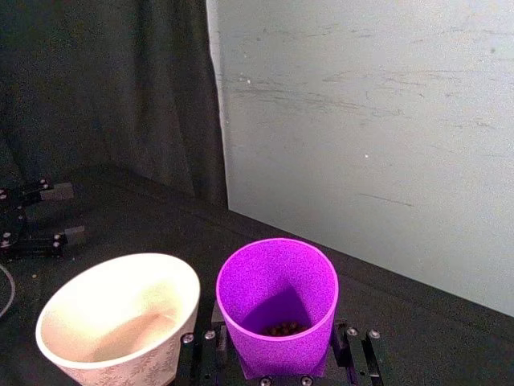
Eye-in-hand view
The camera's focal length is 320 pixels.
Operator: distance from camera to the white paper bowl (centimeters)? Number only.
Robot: 33.2
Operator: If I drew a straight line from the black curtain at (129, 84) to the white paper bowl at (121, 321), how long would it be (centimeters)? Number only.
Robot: 64.0
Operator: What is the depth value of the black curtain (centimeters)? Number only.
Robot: 79.2
